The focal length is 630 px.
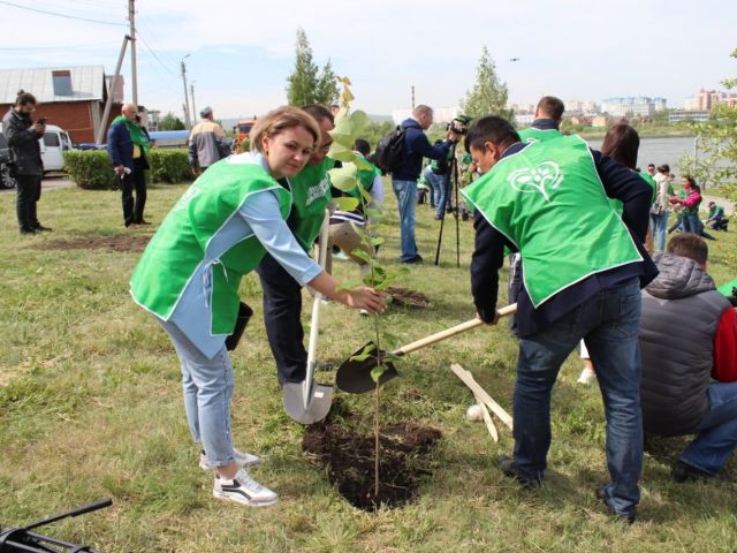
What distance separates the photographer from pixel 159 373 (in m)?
3.92

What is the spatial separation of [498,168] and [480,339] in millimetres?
2479

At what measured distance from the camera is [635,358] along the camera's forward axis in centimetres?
253

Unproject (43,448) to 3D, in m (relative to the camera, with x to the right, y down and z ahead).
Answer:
(-1.53, 0.81, 2.96)

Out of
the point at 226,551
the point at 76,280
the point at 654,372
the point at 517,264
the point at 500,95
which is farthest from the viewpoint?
the point at 500,95

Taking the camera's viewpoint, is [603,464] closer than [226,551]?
No

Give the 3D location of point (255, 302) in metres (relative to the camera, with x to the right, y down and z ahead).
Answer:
(-1.03, 0.23, 5.68)

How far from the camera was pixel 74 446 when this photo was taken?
9.90 ft

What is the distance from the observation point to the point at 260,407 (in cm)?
352

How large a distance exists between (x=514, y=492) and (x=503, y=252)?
1.06 m

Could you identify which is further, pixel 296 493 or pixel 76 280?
pixel 76 280

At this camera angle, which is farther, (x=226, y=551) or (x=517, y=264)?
(x=517, y=264)

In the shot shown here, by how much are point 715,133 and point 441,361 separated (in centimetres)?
372

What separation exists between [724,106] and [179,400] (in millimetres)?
5482

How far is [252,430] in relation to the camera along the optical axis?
328 cm

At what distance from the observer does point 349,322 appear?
16.8ft

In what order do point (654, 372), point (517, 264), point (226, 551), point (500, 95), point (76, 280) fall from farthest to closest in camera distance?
point (500, 95) → point (76, 280) → point (517, 264) → point (654, 372) → point (226, 551)

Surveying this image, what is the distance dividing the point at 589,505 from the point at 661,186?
35.4ft

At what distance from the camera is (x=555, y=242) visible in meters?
2.42

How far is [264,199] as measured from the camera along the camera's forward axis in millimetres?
2219

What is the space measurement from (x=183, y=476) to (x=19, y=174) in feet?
22.5

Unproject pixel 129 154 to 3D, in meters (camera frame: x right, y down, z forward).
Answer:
(-3.33, -1.69, 8.78)

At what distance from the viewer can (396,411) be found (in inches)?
140
